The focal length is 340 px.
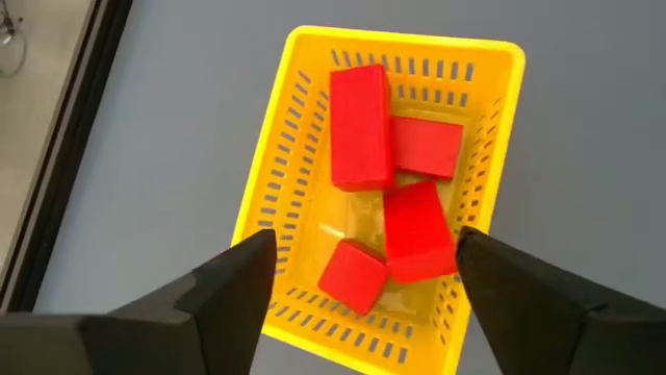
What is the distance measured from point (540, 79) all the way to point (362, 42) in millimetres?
110

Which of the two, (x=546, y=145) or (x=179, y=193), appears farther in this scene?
(x=179, y=193)

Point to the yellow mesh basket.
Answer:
[273,178]

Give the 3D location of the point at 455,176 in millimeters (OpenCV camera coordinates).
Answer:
(71, -8, 199)

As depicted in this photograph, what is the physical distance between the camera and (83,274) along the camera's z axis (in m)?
0.284

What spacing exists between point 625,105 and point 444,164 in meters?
0.103

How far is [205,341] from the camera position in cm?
6.3

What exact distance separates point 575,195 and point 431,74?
104 mm

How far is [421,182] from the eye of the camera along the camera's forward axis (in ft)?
0.629

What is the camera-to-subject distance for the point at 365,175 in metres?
0.168

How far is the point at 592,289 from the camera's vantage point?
6.6 cm

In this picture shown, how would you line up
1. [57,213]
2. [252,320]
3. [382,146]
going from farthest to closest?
[57,213] → [382,146] → [252,320]

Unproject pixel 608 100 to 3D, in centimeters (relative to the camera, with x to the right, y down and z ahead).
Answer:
(15.1, -5.0, 18.4)

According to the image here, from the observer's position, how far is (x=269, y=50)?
0.832 ft

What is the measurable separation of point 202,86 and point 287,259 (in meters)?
0.157

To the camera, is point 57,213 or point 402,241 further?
point 57,213

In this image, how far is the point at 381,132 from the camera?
0.554 ft

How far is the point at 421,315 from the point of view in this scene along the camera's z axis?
197 millimetres
